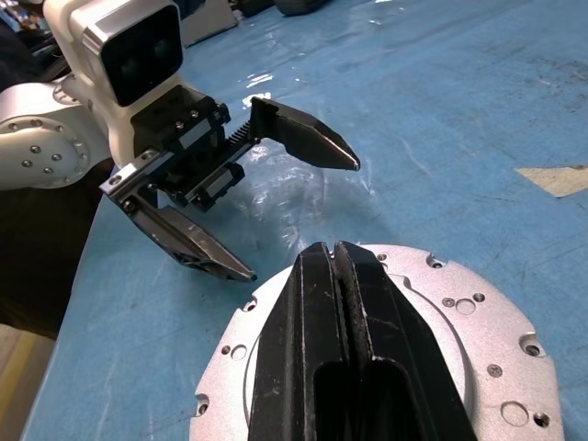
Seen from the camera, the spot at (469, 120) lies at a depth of 249 millimeters.
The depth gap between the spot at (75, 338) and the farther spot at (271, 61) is 259 millimeters.
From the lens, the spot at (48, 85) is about 225 millimeters away.
